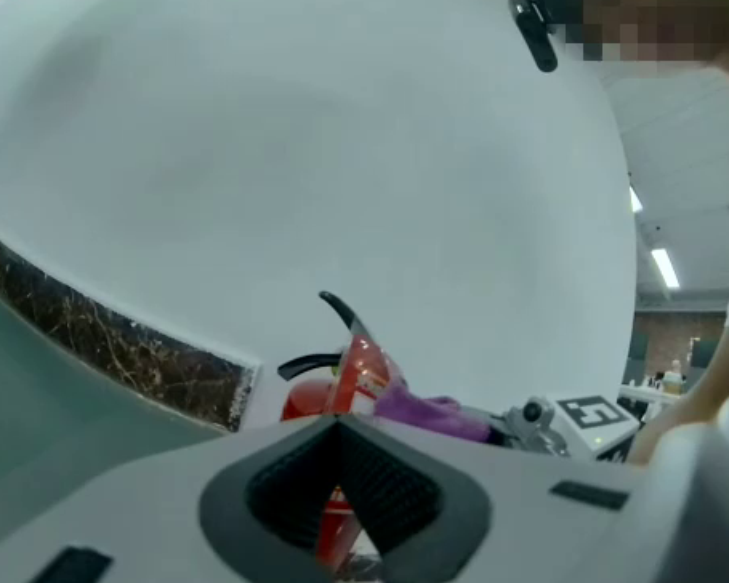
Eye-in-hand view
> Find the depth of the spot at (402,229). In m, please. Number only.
0.353
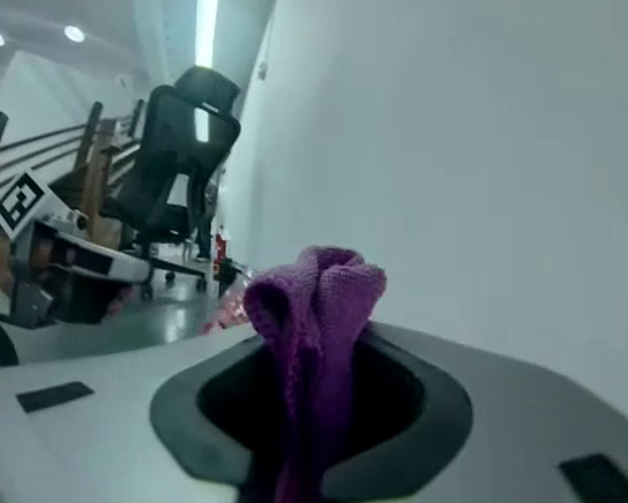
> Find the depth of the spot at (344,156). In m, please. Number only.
0.331
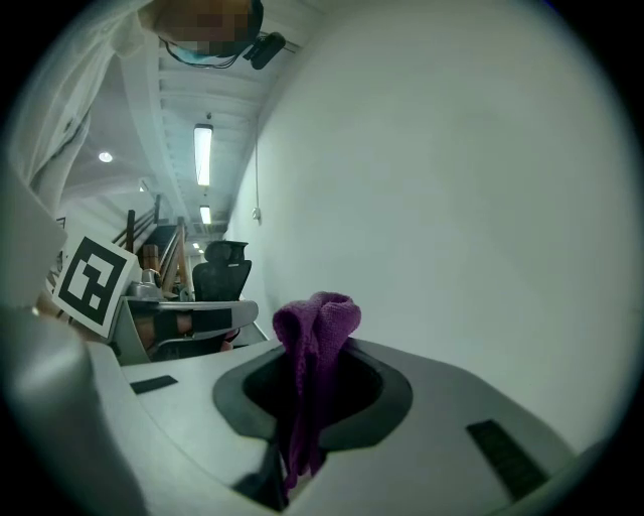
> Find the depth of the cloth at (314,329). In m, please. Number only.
0.081
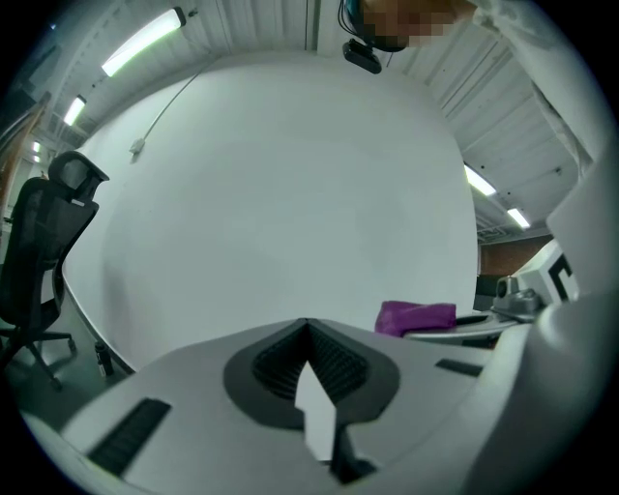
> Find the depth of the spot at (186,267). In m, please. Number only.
0.419
